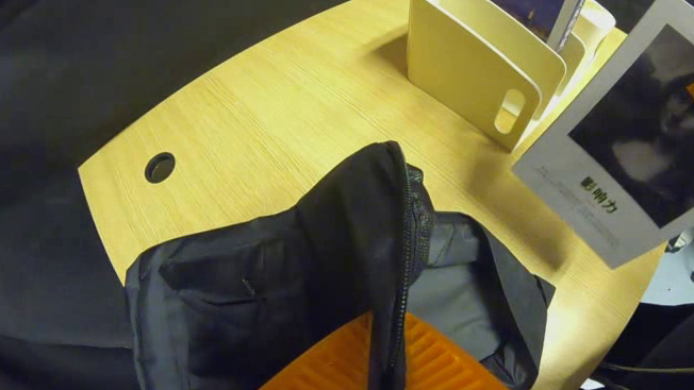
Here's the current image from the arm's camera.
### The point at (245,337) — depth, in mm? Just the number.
320

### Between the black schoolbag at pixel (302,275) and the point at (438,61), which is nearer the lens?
black schoolbag at pixel (302,275)

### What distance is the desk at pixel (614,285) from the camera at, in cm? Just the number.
35.5

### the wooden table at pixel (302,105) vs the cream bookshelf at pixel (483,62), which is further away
wooden table

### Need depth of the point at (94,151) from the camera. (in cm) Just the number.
51.5

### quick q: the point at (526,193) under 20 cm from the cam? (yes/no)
No

